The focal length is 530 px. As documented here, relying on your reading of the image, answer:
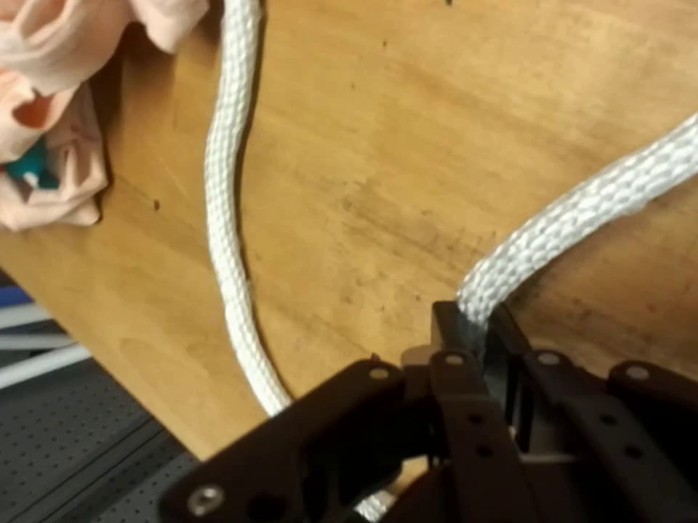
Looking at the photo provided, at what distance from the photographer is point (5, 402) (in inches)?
38.43

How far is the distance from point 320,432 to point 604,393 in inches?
2.51

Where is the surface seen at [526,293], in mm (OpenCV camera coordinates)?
(62, 11, 182)

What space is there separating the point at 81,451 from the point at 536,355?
98.6 cm

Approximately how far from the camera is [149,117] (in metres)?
0.285

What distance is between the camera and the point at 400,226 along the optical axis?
207 millimetres

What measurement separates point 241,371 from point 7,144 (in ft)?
0.523

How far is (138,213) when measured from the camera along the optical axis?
31.6 cm

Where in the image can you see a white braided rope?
(606,203)

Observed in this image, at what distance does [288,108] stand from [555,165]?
0.114m

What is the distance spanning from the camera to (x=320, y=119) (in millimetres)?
218

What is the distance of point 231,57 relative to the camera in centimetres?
22.6

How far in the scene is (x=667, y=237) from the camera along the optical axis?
0.497ft

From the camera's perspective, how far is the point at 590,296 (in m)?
0.169

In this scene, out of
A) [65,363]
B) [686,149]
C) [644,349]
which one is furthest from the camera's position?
[65,363]

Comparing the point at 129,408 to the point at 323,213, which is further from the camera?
the point at 129,408

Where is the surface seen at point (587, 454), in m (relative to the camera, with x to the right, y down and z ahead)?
(0.041, 0.033, 0.090)

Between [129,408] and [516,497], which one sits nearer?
[516,497]
